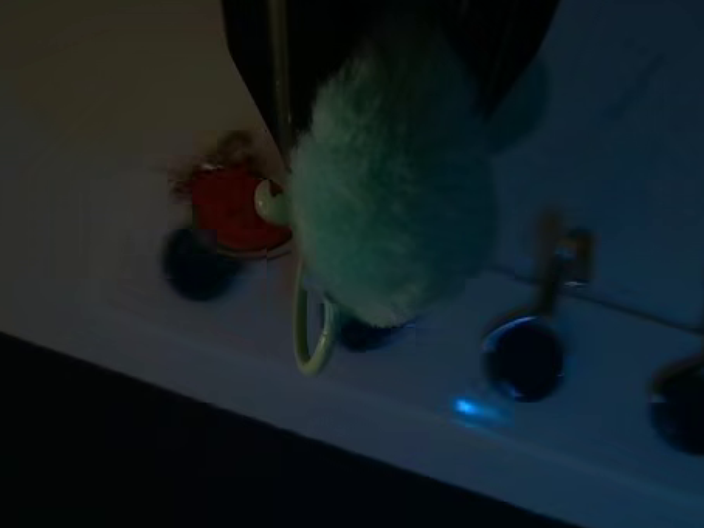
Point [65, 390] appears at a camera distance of 20.0 centimetres.
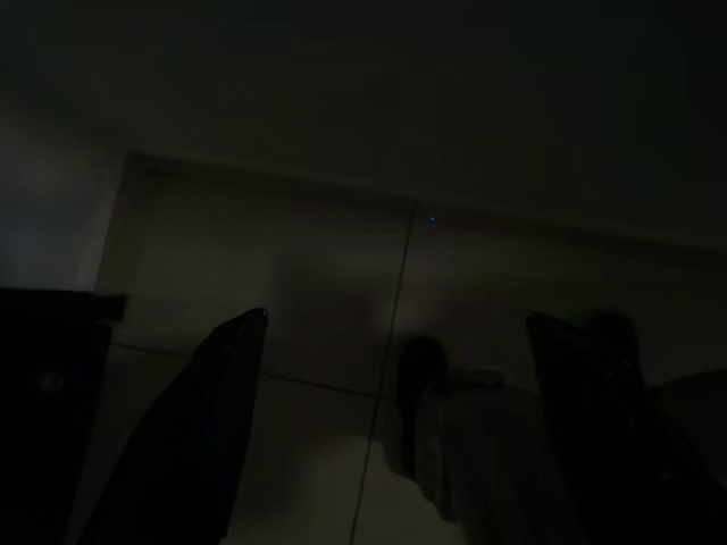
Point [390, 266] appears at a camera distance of 64.6 centimetres.
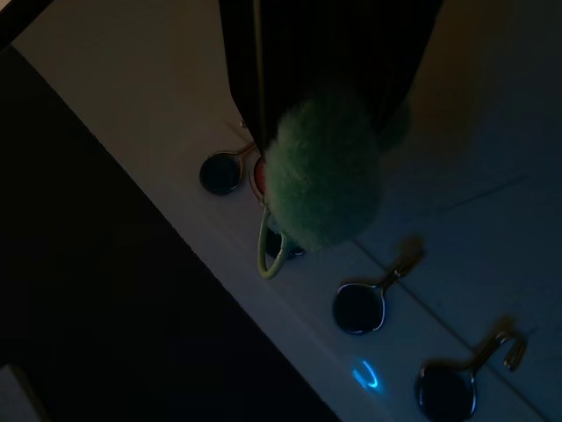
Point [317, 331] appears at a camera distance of 18.4 centimetres.
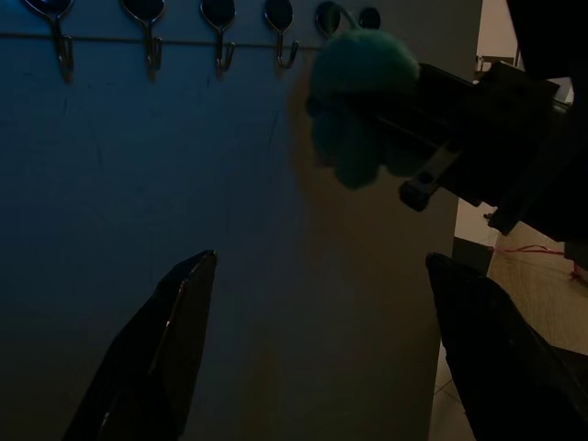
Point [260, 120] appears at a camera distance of 26.9 centimetres.
